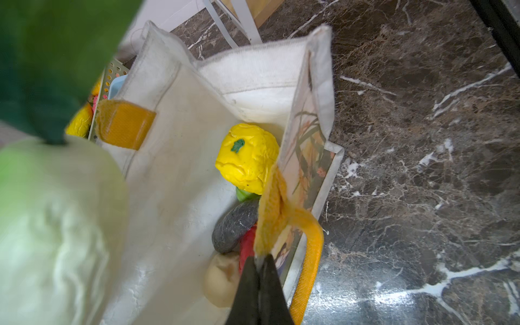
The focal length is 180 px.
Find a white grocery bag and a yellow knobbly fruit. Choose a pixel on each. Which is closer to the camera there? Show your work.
White grocery bag: pixel (266, 85), depth ≈ 11.6 cm
Yellow knobbly fruit: pixel (248, 153), depth ≈ 17.1 cm
Depths: 11.6 < 17.1
Closer to the camera: white grocery bag
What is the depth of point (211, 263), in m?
0.255
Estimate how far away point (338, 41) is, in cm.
31.0
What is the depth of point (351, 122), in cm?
28.3
